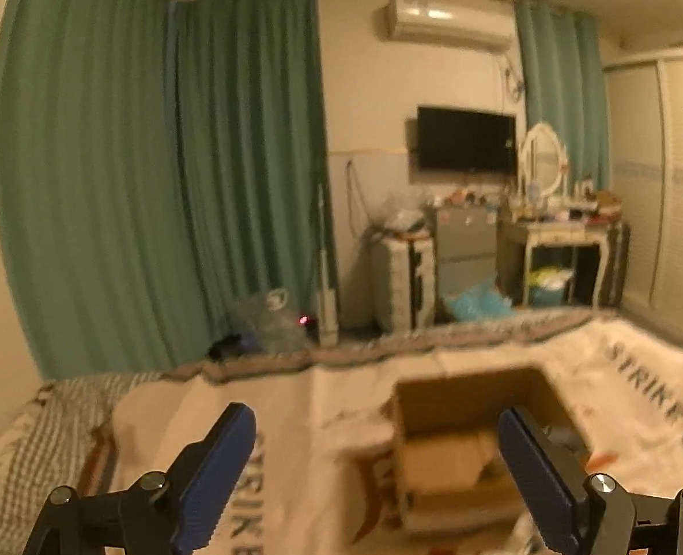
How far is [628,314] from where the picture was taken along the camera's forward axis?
1970mm

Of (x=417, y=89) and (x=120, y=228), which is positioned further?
(x=417, y=89)

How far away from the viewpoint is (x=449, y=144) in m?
2.06

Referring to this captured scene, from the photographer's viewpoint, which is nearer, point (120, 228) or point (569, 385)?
point (569, 385)

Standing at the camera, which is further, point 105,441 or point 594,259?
point 594,259

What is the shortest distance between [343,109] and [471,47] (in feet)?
3.29

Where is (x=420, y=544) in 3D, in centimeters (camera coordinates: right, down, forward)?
(8.4, 30.2, 31.3)

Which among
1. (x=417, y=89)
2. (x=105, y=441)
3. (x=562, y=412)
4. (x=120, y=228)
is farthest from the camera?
(x=417, y=89)

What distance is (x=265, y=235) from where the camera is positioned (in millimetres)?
2212

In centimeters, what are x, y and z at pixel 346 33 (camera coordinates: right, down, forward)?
(-0.5, -155.6, 187.6)

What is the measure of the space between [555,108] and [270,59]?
6.416ft

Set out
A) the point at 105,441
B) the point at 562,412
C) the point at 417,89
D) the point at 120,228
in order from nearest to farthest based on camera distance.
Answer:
the point at 562,412 < the point at 105,441 < the point at 120,228 < the point at 417,89

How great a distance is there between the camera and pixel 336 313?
7.443 ft

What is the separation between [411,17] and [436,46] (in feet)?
0.97

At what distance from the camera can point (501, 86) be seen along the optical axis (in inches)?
79.38

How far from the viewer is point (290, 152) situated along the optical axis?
2.09m

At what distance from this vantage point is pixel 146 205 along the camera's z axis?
147.9 centimetres

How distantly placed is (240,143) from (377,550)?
2150 mm

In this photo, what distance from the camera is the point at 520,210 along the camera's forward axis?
6.725 ft

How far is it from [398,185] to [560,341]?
166.0 centimetres

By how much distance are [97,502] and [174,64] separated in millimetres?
2399

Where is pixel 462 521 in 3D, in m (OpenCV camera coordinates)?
(0.125, 0.259, 0.297)

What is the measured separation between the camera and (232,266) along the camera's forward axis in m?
2.20
